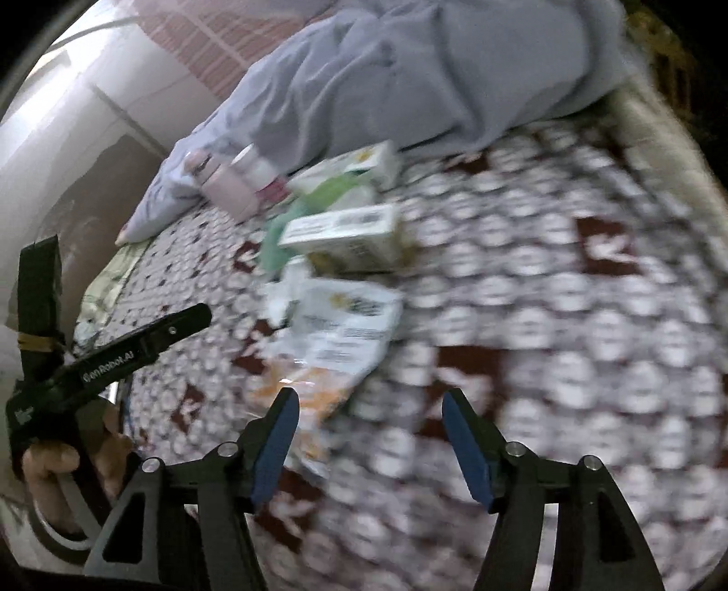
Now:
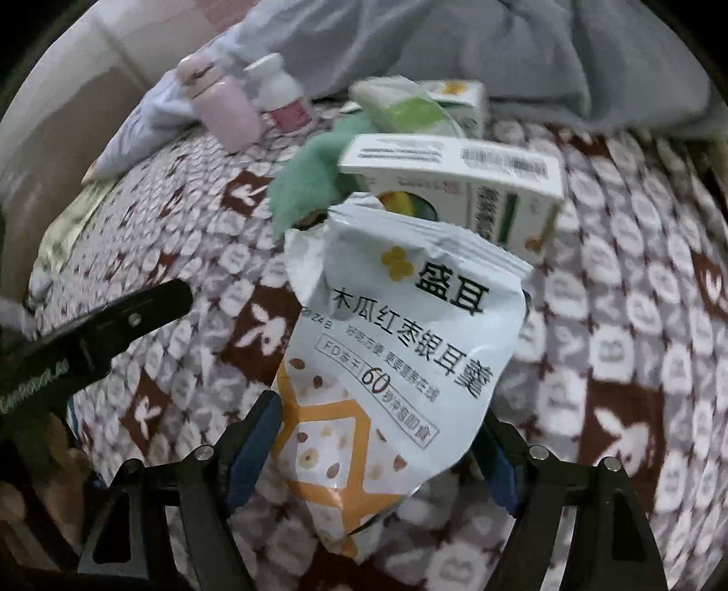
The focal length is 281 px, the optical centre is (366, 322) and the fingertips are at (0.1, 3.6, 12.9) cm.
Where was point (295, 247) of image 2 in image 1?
[271, 292]
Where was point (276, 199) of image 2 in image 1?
[264, 261]
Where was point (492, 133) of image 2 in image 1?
[401, 180]
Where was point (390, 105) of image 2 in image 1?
[312, 191]
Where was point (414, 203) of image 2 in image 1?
[324, 256]
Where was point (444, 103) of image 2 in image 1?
[357, 171]
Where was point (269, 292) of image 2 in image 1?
[261, 322]
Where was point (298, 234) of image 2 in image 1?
[273, 284]
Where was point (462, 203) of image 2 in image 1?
[344, 251]
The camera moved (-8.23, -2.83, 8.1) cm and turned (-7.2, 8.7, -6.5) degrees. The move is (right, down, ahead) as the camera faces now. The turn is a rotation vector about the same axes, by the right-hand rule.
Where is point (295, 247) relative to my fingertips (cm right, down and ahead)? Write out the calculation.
In image 1: (271, 292)
Lens distortion: small
With the camera's turn undone = (271, 292) rotated by (7.2, -8.7, 6.5) degrees = (224, 238)
Disparity in x = 224 - 295 = -71 px
Pixels from centre = 224 - 366 = -142 px
Depth = (focal length * move right - pixels from centre * move ahead) / disparity = (281 * (-8.23) - (-142) * 8.1) / (-71) = (-2312.63 - (-1150.2)) / (-71) = -1162.43 / (-71) = 16.4 cm
Right of the camera: about -4.3 cm
Down from the camera: about -4.6 cm
Offset = (right, down, depth) - fingertips = (-4.3, -4.6, 16.4) - (0.1, 3.6, 12.9) = (-4.4, -8.2, 3.5) cm
Would closing now pinch that exact spot? no
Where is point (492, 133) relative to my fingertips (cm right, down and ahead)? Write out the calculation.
In image 1: (401, 180)
Lens distortion: too large to triangulate
Depth: about 16.5 cm
Right of the camera: about 9.8 cm
Down from the camera: about -14.6 cm
Offset = (right, down, depth) - fingertips = (9.8, -14.6, 16.5) - (0.1, 3.6, 12.9) = (9.7, -18.2, 3.6) cm
Would closing now pinch that exact spot? no
